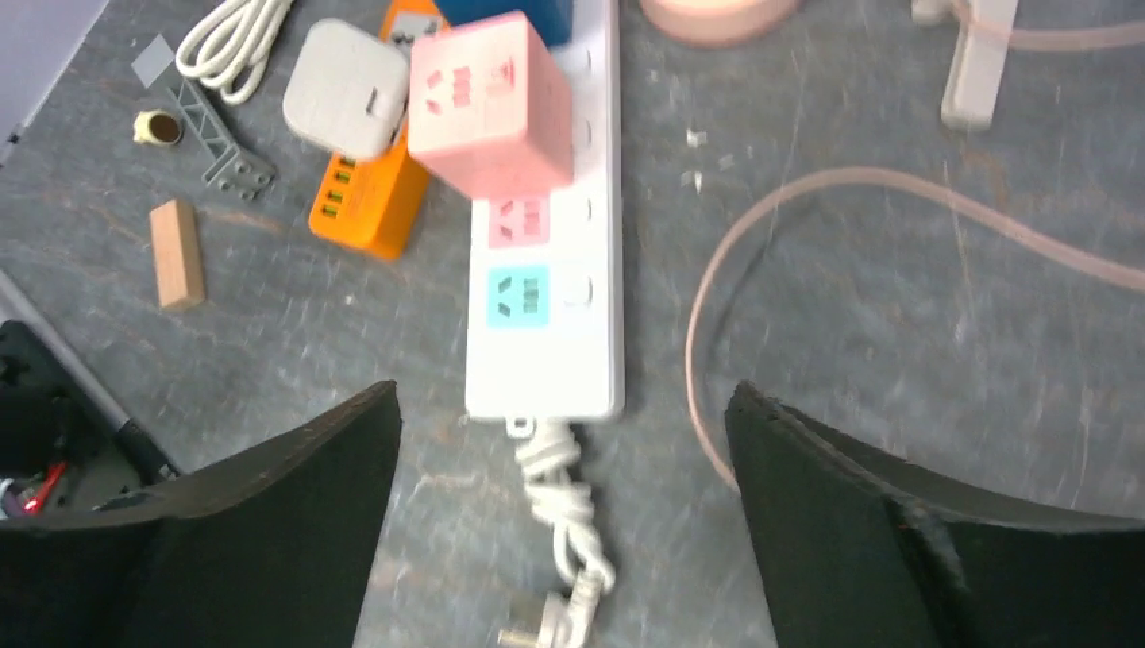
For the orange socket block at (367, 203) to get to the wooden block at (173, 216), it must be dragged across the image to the left.
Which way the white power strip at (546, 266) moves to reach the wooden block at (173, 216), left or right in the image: left.
